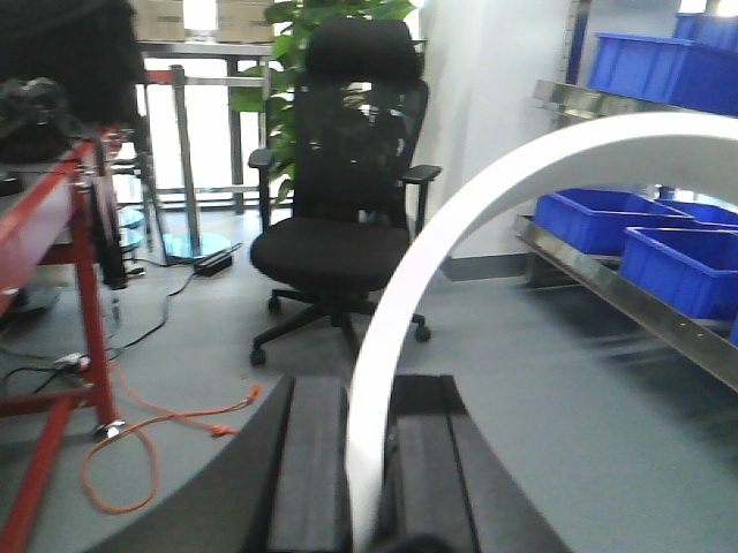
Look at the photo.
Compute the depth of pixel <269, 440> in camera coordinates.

8.6 cm

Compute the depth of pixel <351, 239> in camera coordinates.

189.3 cm

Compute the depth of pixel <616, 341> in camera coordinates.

213.3 cm

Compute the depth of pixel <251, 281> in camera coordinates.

250.5 cm

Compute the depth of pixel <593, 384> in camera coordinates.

188.8 cm

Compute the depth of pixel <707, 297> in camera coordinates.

143.5 cm

